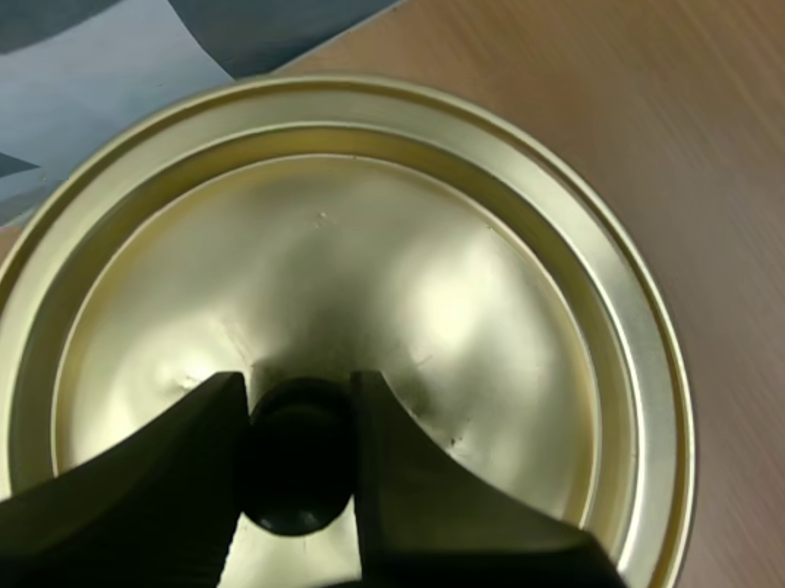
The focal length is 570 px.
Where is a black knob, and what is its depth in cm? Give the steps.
Pixel: (298, 462)
Edge pixels: (295, 379), (295, 536)
Span in the image = 536 - 379 = 157 px
True span ~ 3.1 cm
Depth = focal length * true span / span in the image = 570 * 3.1 / 157 = 11.3 cm
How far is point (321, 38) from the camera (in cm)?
30.3
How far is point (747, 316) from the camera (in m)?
0.262
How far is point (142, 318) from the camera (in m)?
0.148
